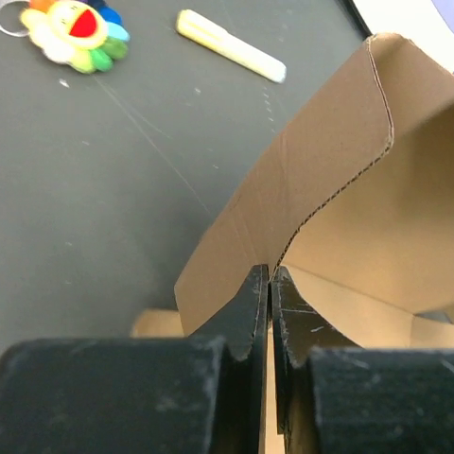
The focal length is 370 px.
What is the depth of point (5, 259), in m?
0.239
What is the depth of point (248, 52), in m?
0.378
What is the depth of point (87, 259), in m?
0.264
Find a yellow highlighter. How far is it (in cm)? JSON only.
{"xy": [193, 26], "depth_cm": 34.9}
